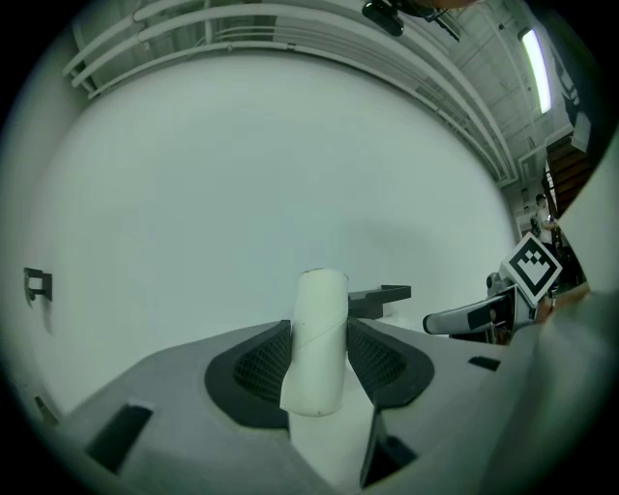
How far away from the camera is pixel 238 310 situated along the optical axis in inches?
9.35

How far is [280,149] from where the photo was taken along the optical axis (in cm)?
32.7

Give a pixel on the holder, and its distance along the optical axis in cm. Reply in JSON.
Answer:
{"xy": [382, 298], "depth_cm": 22.4}

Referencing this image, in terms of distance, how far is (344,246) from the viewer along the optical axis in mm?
324

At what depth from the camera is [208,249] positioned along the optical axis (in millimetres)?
241

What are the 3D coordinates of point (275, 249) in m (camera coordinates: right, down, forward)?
(-0.074, 0.004, 0.278)

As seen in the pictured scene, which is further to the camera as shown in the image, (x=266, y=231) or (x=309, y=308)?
(x=266, y=231)

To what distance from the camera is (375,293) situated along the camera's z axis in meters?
0.22

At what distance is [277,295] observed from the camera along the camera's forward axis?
264mm

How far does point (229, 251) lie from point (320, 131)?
43.0cm

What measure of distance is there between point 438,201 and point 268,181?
66.4 cm

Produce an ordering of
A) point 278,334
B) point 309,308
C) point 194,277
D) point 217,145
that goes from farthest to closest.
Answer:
point 217,145
point 194,277
point 309,308
point 278,334

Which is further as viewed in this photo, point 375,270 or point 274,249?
point 375,270

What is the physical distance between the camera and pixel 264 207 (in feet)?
0.94

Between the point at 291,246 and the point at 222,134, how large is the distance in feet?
1.16

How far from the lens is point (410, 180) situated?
45.8 centimetres

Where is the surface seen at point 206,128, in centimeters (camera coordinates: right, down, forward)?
(-29.4, -33.2, 28.2)

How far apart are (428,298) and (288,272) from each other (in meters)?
0.43
